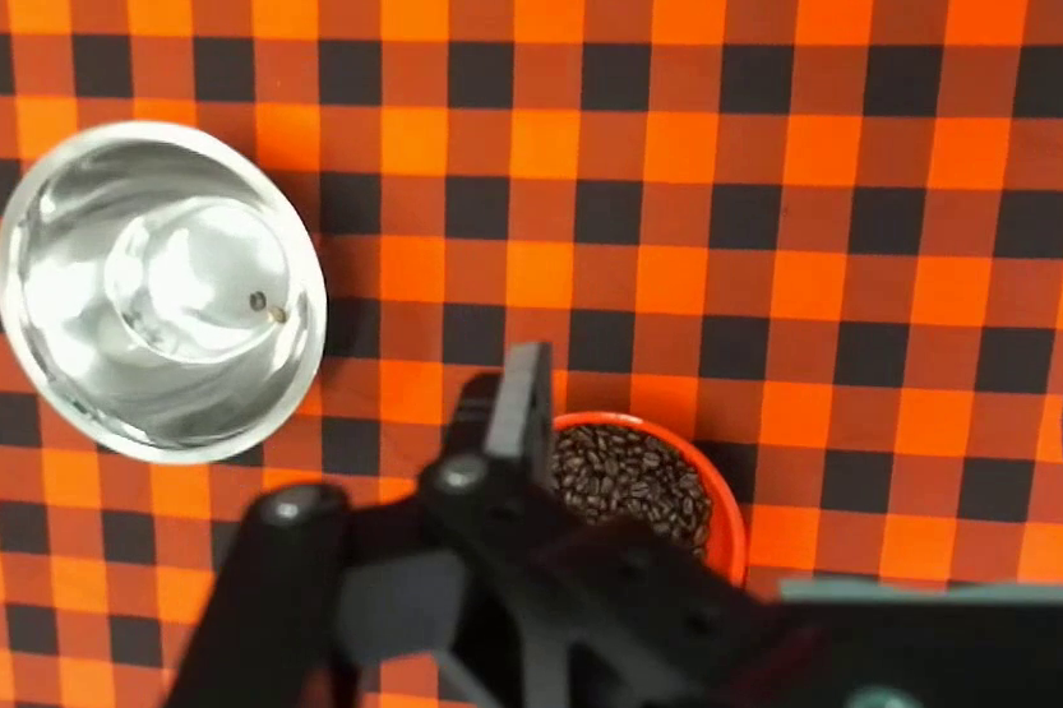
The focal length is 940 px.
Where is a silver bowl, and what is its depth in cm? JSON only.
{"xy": [86, 323], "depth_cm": 57.8}
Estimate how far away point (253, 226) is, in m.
0.586
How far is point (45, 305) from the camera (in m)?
0.555
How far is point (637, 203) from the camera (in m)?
0.560
